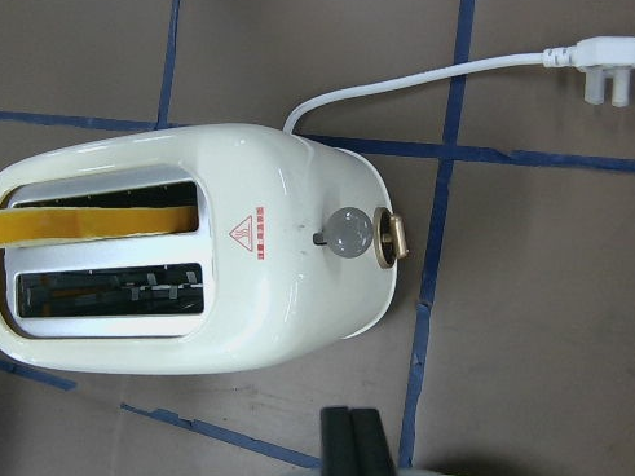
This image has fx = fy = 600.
distance from camera to the surface at (13,57)? Roughly is fine.
0.57 meters

Depth-wise, which is further back, the surface at (471,291) or the surface at (139,9)?
The surface at (139,9)

Work out how far the surface at (543,307) is from the camera's viewpoint. Roughly is fine.
0.39 meters

What's the depth to the surface at (142,61)? Roughly is fine.
0.51 meters

Does the surface at (353,277) or the surface at (463,158) sit farther from the camera?
The surface at (463,158)

How far off is the surface at (13,57) from the surface at (139,9)? Roughly is fine.
0.15 meters

